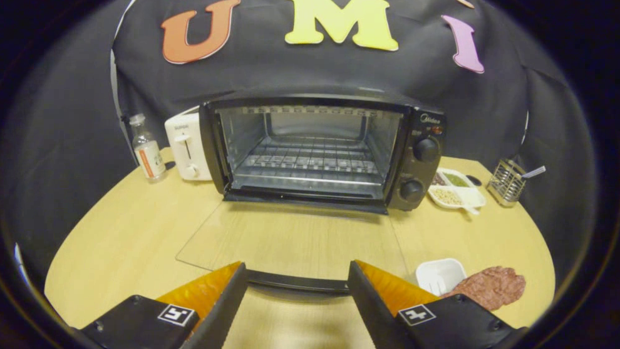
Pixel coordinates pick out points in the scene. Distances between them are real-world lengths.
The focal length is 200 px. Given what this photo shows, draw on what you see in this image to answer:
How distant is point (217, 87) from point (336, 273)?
657mm

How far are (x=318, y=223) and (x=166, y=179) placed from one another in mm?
407

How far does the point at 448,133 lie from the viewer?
0.603m

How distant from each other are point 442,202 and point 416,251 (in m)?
0.146

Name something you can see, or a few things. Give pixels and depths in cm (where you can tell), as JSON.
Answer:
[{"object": "wire holder", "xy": [507, 181]}, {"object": "small bottle", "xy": [148, 148], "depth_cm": 36.0}, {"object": "black toaster oven", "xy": [325, 147], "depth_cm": 45.7}, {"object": "white toaster", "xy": [186, 146], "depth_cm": 34.8}, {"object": "small white dish", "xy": [440, 276], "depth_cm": 17.8}]

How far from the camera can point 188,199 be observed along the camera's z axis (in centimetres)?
35.7

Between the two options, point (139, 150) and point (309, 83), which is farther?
point (309, 83)

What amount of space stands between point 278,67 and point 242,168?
1.318ft

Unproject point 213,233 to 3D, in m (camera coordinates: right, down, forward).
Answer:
(-0.153, 0.105, 0.280)

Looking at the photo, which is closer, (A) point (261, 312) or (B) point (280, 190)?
(A) point (261, 312)

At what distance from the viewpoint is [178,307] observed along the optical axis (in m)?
0.057

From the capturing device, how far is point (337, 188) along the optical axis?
0.329 m

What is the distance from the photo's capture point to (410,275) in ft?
0.708

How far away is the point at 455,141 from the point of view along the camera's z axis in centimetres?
61.6

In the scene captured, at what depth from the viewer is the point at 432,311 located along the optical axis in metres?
0.057

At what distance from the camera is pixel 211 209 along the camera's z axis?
13.13 inches

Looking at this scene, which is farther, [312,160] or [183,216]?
[312,160]

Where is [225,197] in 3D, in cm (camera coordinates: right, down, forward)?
(-14.3, 4.3, 32.1)
